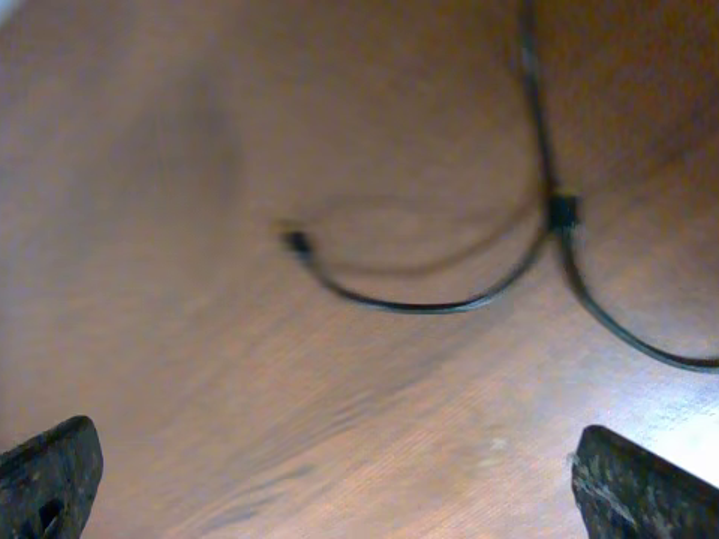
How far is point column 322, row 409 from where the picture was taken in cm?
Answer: 32.1 cm
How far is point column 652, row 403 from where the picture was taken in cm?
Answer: 28.7 cm
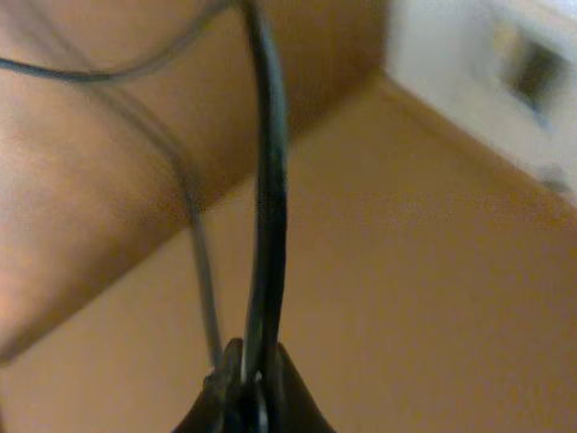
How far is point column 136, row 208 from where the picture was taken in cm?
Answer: 53.2 cm
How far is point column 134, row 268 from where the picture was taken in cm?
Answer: 61.5 cm
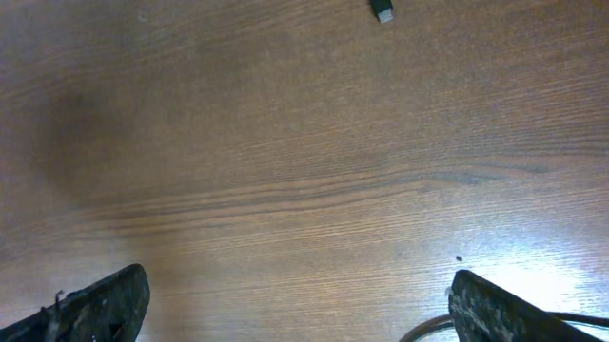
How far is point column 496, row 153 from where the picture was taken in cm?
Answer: 26.0 cm
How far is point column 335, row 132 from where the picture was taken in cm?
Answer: 28.4 cm
